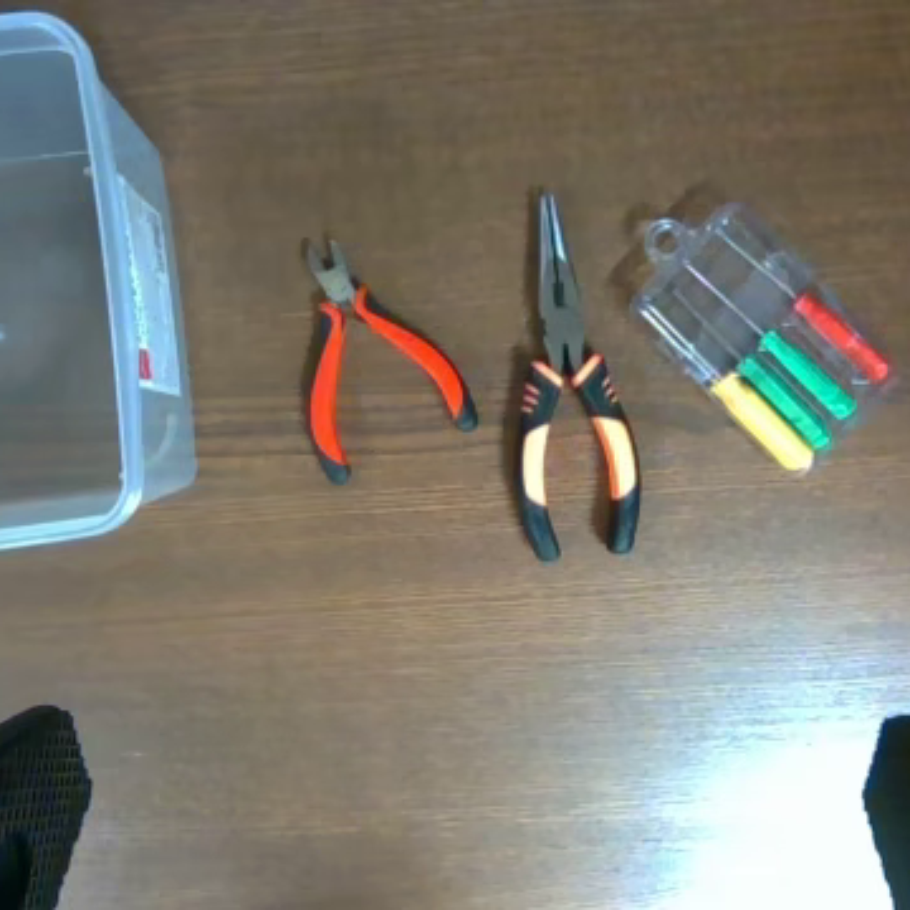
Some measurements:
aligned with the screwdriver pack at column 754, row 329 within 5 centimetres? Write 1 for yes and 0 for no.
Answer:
0
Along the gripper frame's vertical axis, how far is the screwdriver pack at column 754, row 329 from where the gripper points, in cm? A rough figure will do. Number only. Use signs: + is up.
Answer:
-4
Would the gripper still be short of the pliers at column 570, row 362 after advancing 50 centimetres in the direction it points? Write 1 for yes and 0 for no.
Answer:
0
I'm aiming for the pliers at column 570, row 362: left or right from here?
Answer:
right
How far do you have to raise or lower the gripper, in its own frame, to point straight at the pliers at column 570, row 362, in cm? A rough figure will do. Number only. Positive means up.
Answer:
-5
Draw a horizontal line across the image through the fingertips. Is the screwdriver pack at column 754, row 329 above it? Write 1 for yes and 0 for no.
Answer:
1
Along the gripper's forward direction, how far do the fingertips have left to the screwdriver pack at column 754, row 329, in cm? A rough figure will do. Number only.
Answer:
30
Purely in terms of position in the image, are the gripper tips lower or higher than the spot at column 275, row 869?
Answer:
higher
